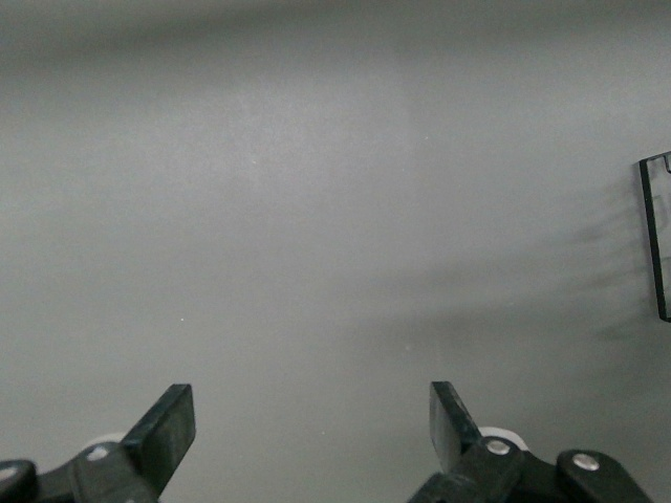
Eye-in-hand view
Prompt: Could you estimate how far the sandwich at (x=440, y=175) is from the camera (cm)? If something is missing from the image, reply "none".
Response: none

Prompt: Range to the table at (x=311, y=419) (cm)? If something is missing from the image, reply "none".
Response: 60.3 cm

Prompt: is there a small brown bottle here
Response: no

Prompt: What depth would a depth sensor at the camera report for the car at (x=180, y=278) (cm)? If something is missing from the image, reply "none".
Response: none

